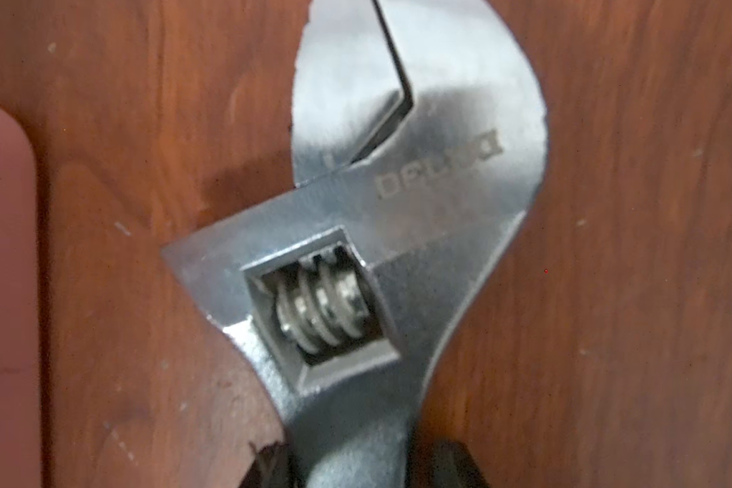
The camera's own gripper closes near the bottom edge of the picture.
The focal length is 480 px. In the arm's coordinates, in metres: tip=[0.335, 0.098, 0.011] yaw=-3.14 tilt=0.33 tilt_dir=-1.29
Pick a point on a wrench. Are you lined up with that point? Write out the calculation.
Wrench: at (338, 277)
Spot straight below the gripper: (373, 478)
Offset right in the picture ≈ -0.005 m
Offset up in the picture ≈ 0.041 m
Picture right, in the arm's axes = (cos(yaw), sin(yaw)) = (cos(-3.14), sin(-3.14)) = (-1.000, -0.002)
Picture up, in the arm's axes = (-sin(yaw), cos(yaw)) = (0.002, -1.000)
Move = offset right × picture right + offset up × picture up = -0.005 × (-1.000, -0.002) + 0.041 × (0.002, -1.000) = (0.005, -0.041) m
New position = tip + move = (0.335, 0.098) + (0.005, -0.041) = (0.340, 0.057) m
Length of the move = √(0.005² + (-0.041)²) = 0.041 m
Lined up (within 0.02 m)? 0.041 ≥ 0.02, so no
